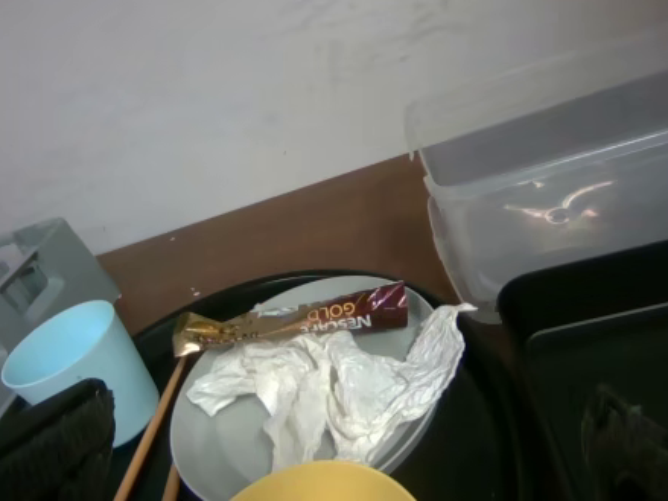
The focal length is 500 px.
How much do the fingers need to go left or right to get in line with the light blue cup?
Left by 7.7 in

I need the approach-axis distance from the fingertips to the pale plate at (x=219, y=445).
6.3 in

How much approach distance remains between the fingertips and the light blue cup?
8.4 in

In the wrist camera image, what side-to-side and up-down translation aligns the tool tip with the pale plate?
Left by 3.3 in / down by 7.6 in

